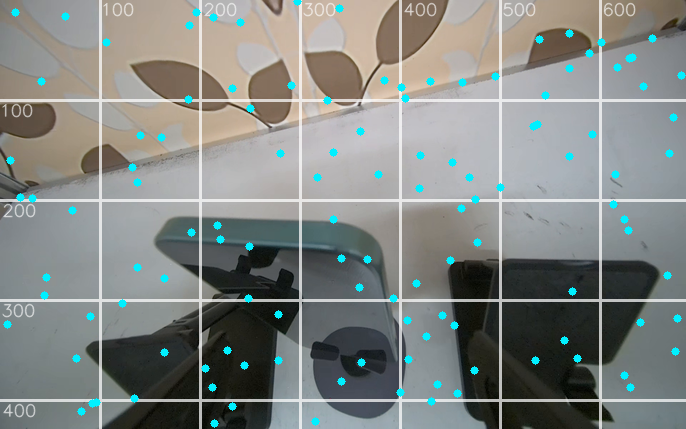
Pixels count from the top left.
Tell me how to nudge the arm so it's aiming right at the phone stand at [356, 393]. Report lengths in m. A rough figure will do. 0.01 meters to the right and 0.14 meters down
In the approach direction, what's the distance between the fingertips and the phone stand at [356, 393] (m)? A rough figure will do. 0.05 meters
